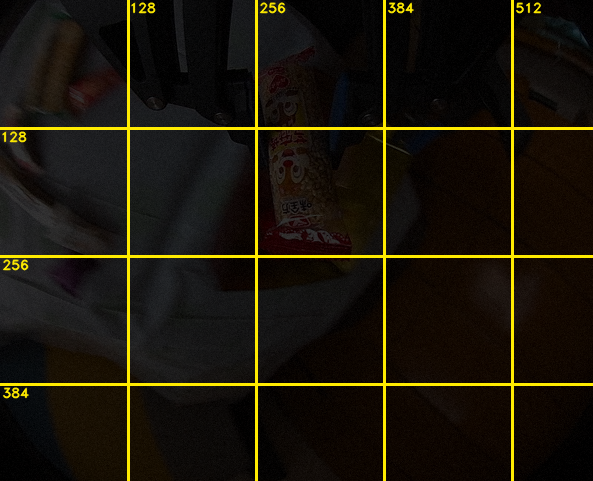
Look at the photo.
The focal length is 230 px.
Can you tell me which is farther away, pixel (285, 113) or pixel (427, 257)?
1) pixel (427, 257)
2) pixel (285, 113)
1
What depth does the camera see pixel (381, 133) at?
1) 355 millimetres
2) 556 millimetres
1
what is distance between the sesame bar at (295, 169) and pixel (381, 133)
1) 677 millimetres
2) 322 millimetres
2
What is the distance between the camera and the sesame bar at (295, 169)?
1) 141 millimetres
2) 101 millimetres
2
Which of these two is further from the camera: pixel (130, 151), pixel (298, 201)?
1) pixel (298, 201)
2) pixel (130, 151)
2
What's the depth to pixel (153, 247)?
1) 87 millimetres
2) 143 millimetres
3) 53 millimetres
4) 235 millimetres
4
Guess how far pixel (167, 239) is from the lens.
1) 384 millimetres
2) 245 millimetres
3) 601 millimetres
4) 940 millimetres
2
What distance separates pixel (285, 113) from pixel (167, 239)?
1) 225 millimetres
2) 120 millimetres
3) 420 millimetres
1
